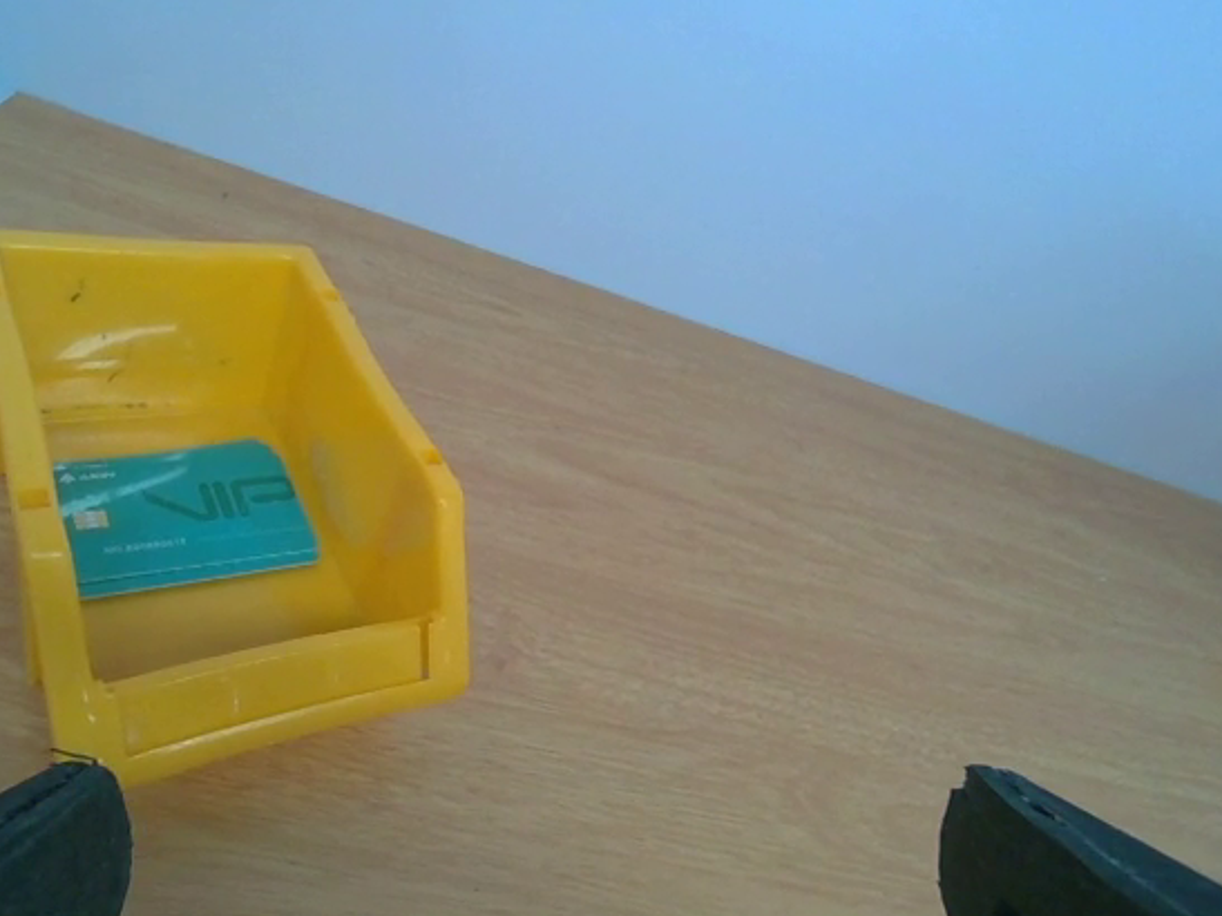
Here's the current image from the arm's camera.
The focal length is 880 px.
Input: Does the yellow bin at 121,347 have a width above 7 inches?
(A) No
(B) Yes
Output: A
Input: Direction in the image for moving the teal card to the yellow bin at 121,347? Pick up or down.
(A) up
(B) down
Output: A
